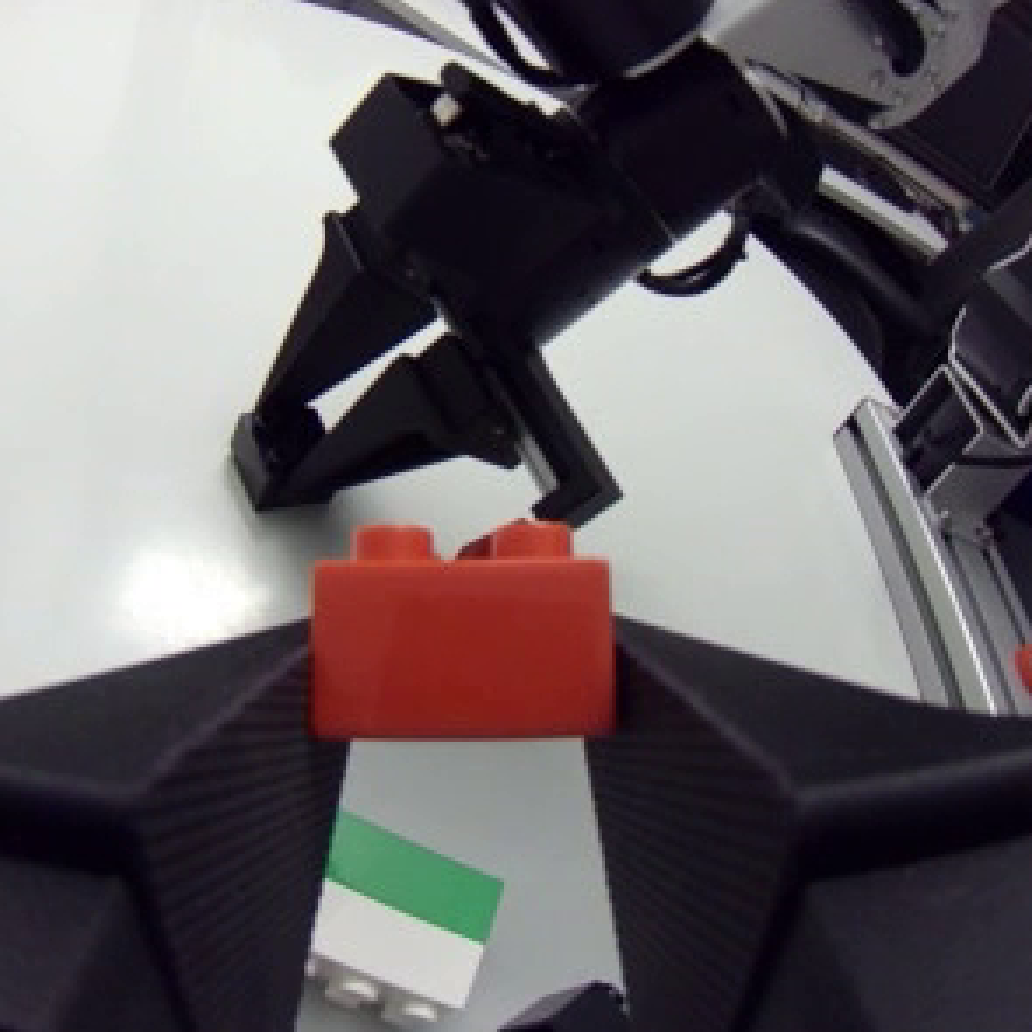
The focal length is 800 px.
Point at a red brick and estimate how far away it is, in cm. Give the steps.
Pixel: (463, 645)
Edge pixels: (309, 629), (613, 629)
Span in pixels = 613 - 309 = 304 px
True span ~ 3.3 cm
Distance = focal length * true span / span in pixels = 800 * 3.3 / 304 = 8.7 cm
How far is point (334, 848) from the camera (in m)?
0.17
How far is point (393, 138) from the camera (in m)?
0.19
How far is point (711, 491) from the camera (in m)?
0.40
